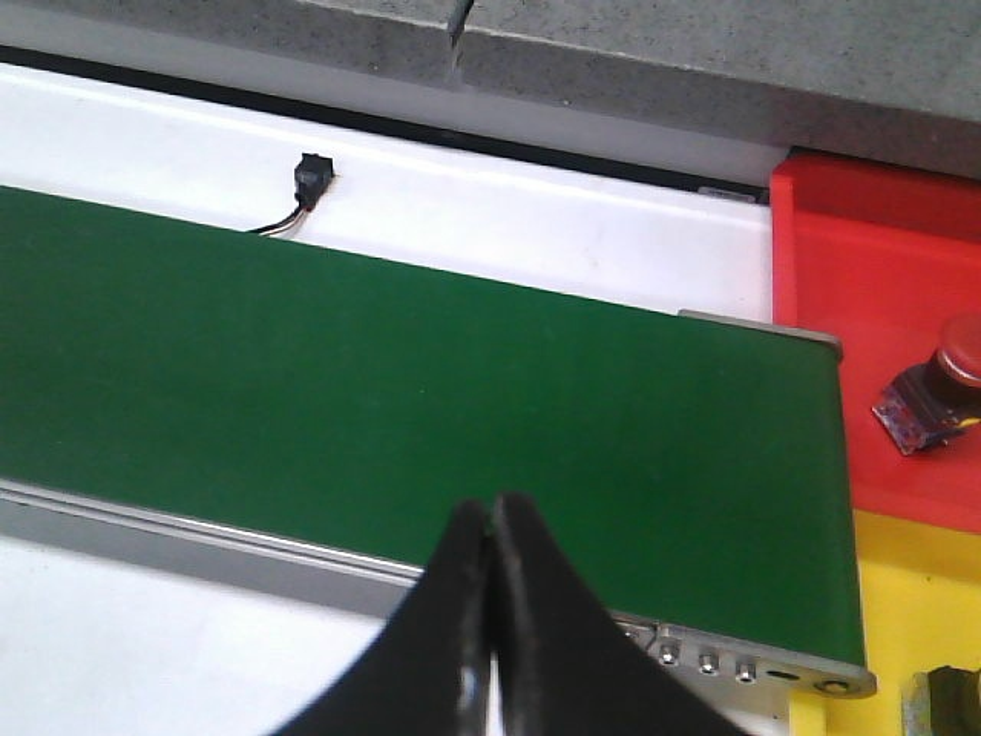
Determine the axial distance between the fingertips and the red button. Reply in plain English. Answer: 245 millimetres from the fingertips.
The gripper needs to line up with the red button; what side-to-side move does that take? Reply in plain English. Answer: My estimate is 221 millimetres right.
